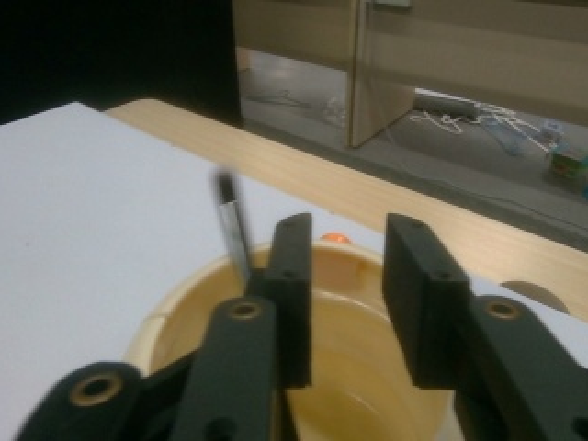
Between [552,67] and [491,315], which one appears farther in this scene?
[552,67]

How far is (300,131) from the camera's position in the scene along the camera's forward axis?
5.948 ft

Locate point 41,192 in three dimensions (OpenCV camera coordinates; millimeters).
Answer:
(-216, -24, 350)

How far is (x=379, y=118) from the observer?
1698 mm

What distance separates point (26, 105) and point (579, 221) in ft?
5.203

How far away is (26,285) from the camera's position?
26.4 cm

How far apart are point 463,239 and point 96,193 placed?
30.7 cm

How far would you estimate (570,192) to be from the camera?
56.24 inches

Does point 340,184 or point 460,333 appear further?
point 340,184

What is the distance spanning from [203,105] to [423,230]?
3.851 feet

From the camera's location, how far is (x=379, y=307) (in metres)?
0.146

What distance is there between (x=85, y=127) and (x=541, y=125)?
2.025 meters

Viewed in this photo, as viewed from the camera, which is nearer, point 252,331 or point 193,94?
point 252,331

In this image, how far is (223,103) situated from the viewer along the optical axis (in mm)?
1241

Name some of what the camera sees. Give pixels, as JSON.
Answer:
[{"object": "pen", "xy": [234, 228]}]

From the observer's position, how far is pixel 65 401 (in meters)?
0.058

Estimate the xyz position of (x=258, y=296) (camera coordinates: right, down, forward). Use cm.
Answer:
(-0.7, 1.5, 7.7)

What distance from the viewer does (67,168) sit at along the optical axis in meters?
0.380
